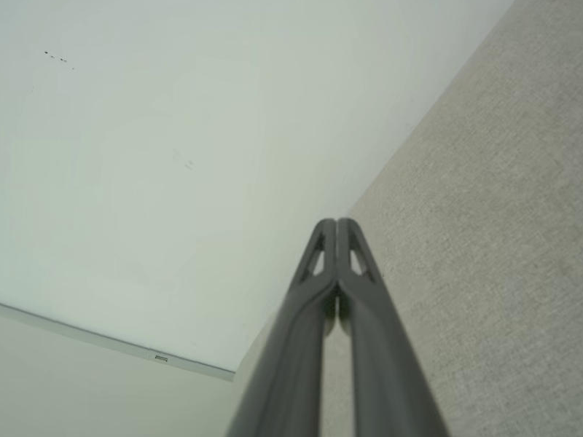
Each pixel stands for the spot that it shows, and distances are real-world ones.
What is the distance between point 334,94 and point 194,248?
17.08 inches

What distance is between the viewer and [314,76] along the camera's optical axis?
0.525 metres

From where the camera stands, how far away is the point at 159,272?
2.703 ft

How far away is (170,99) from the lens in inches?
22.04

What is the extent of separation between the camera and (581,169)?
0.544 ft

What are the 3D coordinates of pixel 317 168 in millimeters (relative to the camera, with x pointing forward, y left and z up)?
(631, -46, 89)

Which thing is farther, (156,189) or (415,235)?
(156,189)

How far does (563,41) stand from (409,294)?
20.7 centimetres

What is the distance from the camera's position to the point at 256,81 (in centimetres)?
53.0

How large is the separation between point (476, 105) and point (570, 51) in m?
0.083

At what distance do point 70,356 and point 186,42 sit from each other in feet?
2.611

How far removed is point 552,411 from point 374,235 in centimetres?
23.6

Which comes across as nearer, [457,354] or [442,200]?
[457,354]

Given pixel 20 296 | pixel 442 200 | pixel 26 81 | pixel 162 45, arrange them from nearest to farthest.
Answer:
pixel 442 200, pixel 162 45, pixel 26 81, pixel 20 296

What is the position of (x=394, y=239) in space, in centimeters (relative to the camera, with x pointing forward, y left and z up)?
(32.1, -9.5, -1.9)

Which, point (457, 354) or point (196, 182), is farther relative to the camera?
point (196, 182)

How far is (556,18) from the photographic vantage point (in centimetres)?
23.0

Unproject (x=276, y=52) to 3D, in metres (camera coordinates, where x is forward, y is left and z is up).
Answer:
(0.503, 0.021, 0.235)

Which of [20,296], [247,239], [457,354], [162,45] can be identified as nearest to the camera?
[457,354]

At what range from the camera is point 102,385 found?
921 mm

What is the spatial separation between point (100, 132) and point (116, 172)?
0.077 metres

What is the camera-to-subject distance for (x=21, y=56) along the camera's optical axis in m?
0.545

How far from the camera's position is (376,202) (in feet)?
1.320
